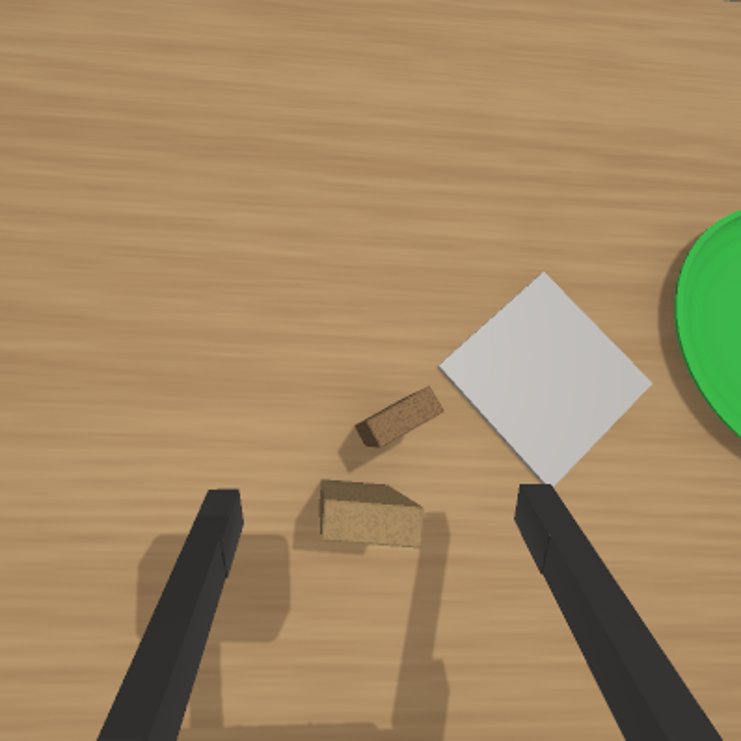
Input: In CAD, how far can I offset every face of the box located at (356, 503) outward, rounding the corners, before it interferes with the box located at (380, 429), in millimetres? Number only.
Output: 21
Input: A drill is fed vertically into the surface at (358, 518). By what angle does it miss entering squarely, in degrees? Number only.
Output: 0
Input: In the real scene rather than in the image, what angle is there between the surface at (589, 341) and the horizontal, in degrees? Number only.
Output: 0
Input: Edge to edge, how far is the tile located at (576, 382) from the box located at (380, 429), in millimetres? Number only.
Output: 30
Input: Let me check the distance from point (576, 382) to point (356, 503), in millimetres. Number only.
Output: 178
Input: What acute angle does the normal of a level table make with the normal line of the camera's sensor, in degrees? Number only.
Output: 12
